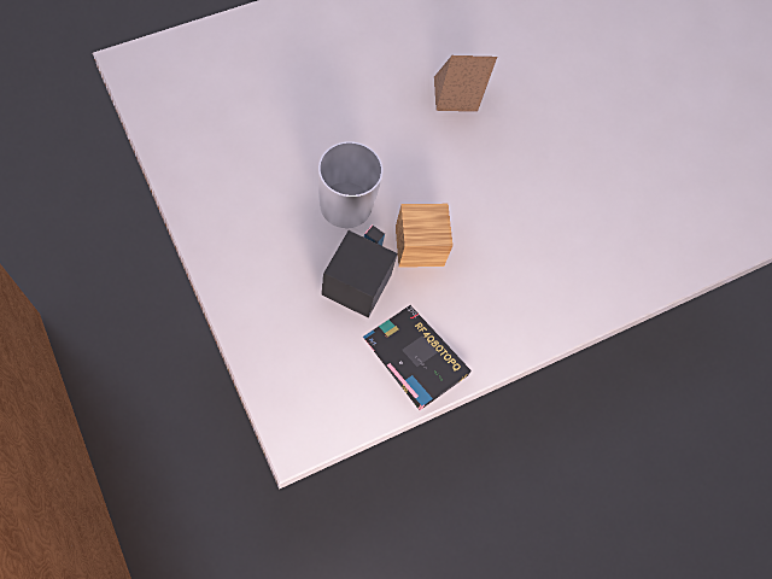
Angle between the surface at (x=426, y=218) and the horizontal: 0 degrees
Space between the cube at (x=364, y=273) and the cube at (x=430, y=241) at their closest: 1.4 centimetres
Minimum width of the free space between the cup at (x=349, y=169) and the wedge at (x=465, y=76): 14.4 centimetres
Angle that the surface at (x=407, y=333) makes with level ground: 10 degrees
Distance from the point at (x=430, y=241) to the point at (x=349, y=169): 13.5 centimetres
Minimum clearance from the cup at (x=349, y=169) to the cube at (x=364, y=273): 2.9 centimetres
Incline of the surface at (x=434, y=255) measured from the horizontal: 90 degrees
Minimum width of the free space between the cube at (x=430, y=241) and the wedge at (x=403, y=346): 4.6 centimetres
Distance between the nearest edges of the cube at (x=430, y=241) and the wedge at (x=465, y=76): 16.2 centimetres
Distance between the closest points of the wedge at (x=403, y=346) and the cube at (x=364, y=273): 1.3 centimetres
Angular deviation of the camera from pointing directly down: 25 degrees
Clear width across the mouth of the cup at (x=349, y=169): 6.6 centimetres
